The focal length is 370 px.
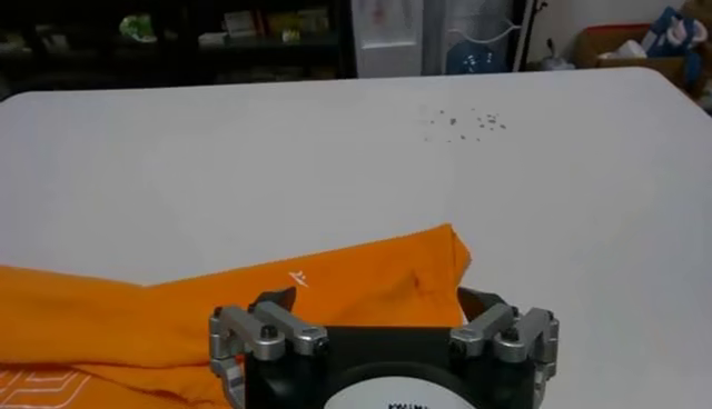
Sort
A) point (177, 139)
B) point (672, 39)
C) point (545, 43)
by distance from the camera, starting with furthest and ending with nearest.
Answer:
point (545, 43) → point (672, 39) → point (177, 139)

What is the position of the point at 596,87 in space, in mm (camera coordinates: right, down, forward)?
(367, -184, 560)

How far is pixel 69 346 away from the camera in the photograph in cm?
30.7

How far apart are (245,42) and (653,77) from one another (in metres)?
1.70

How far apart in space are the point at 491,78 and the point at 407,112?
174 mm

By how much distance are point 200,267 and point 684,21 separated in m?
2.15

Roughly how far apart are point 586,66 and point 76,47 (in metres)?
2.52

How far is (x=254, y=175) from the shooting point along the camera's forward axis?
477 millimetres

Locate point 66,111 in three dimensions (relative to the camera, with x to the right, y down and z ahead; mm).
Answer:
(-536, -172, 659)

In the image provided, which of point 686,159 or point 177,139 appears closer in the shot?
point 686,159

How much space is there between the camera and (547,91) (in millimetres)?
562

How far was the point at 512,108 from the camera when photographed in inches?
21.16

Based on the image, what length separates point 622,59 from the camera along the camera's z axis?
1.61m

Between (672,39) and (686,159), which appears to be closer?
(686,159)

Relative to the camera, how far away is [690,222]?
0.36 m

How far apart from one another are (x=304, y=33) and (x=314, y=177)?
1527mm

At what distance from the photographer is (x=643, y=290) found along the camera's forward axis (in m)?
0.31

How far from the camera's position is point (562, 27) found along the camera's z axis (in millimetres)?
1854

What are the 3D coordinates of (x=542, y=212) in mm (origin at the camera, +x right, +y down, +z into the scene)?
(195, 7, 388)

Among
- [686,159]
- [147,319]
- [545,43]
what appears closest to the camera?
[147,319]

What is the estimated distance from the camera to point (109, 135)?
0.59 metres

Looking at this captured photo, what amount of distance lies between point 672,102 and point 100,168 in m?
0.82

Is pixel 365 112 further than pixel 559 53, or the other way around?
pixel 559 53
